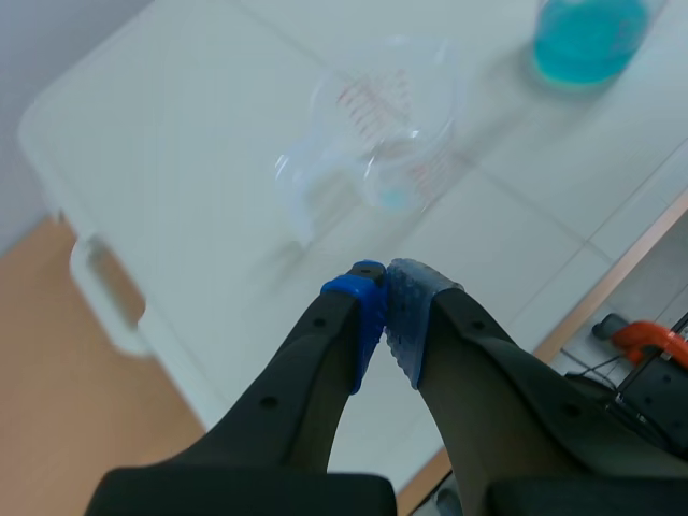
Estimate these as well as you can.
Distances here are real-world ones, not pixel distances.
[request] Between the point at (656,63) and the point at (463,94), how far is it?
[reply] About 14.0cm.
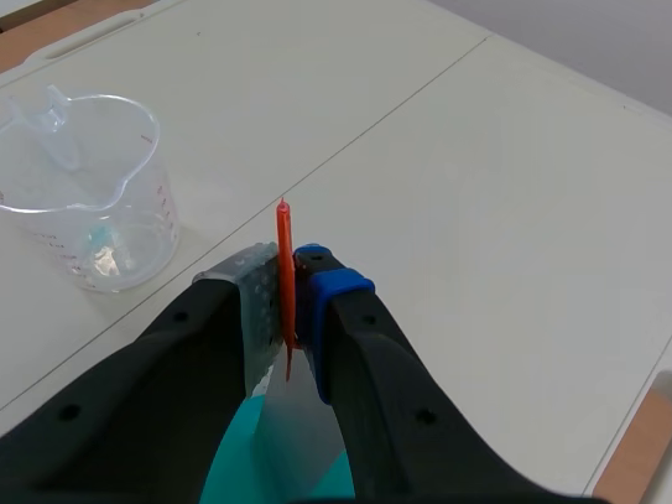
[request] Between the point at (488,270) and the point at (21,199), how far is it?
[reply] About 28.1cm.
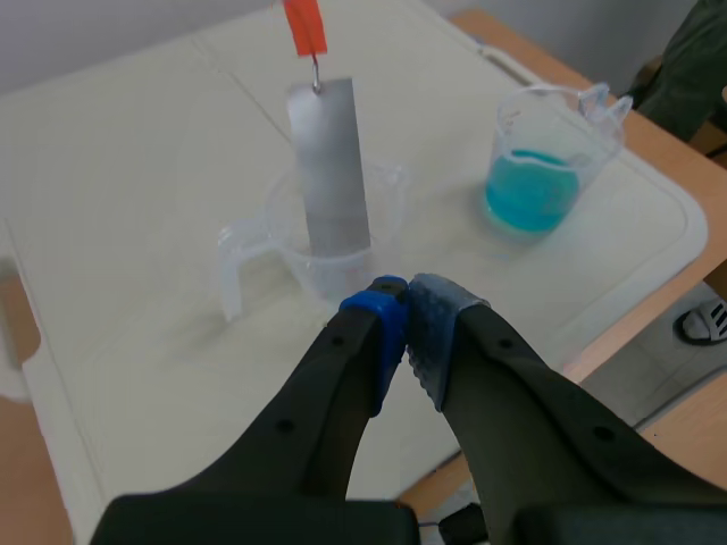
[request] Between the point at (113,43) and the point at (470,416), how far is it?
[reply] About 72.5cm.
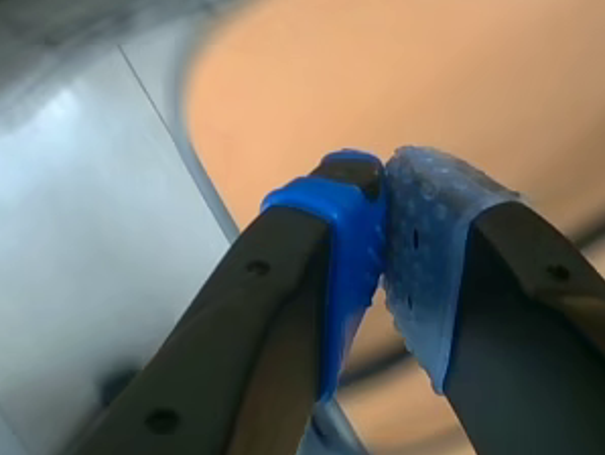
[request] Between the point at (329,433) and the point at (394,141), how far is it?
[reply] About 15.6cm.
